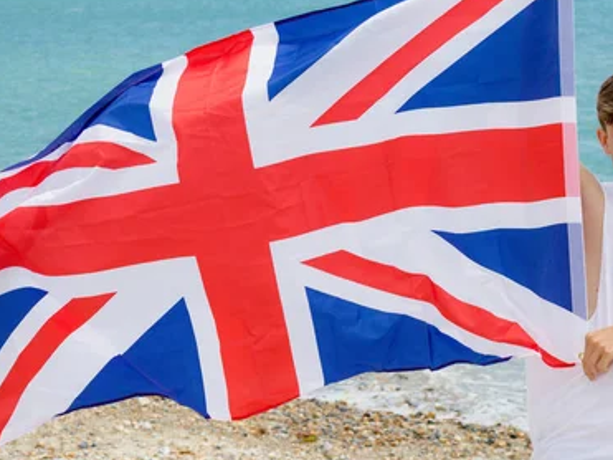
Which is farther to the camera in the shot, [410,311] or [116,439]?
[116,439]

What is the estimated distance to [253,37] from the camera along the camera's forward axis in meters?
3.80

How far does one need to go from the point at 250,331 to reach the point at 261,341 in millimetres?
47

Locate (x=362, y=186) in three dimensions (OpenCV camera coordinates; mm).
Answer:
(171, -133, 3596)

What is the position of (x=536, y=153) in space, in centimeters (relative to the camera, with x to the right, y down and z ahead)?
(68, -23, 347)

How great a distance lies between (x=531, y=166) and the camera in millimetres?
3478

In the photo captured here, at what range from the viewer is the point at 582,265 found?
3.22 m

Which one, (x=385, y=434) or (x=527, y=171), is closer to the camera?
(x=527, y=171)

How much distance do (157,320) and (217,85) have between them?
752 millimetres

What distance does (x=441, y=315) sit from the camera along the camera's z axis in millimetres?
3524

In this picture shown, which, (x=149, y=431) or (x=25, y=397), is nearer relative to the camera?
(x=25, y=397)

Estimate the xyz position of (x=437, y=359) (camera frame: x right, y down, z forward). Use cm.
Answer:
(39, 39, 355)

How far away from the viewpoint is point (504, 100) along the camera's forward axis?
11.6 ft

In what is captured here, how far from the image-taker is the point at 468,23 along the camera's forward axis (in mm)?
3602

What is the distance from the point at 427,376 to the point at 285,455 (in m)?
2.49

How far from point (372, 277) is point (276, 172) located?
43cm

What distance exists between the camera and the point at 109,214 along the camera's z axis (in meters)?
3.67

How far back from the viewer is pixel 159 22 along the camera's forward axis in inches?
2888

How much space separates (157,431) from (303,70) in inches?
182

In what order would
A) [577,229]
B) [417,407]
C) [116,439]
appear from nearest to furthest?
[577,229] → [116,439] → [417,407]

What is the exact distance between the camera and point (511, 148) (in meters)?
3.52

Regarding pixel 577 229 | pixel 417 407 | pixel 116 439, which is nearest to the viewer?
pixel 577 229

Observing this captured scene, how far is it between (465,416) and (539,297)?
560cm
